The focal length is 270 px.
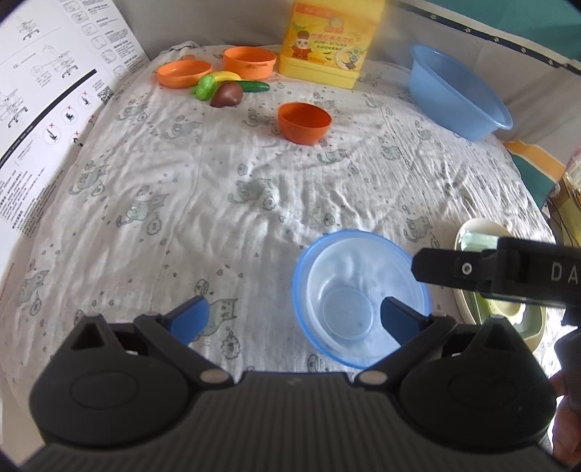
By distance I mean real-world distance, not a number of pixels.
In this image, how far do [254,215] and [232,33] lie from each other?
1.597 feet

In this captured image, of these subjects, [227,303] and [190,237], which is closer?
[227,303]

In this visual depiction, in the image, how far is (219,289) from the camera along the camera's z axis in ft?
0.66

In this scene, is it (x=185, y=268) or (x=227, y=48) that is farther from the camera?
(x=227, y=48)

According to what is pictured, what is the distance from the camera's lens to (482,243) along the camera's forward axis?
10.76 inches

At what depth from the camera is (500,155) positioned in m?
0.47

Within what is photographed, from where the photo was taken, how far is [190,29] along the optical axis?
1.464ft

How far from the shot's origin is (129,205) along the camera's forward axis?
0.733 feet

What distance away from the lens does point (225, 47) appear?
44.9cm

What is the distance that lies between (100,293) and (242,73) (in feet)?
1.22

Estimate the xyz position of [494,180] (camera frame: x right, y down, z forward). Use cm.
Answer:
(37.5, -9.7, 39.4)

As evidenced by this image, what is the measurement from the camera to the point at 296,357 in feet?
0.59

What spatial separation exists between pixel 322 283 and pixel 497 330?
15.3cm

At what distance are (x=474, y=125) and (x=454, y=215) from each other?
0.25 metres

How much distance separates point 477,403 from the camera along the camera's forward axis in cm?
4.2

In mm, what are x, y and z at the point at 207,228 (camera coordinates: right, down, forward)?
(-75, -4, 227)

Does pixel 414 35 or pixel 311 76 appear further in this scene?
pixel 414 35
